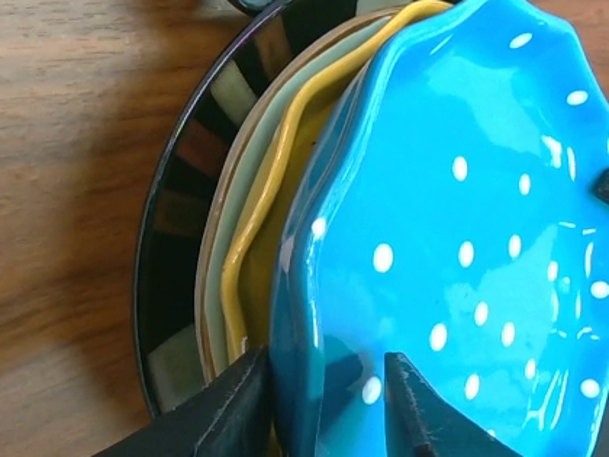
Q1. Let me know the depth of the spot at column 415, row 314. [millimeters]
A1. 174 millimeters

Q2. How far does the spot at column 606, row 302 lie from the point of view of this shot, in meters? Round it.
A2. 0.23 meters

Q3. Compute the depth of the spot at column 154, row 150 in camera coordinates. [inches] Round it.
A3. 8 inches

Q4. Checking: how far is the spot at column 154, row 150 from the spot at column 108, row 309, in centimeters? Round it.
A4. 6 centimeters

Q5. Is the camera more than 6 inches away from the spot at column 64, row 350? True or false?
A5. True

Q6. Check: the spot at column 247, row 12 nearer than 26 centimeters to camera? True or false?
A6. True

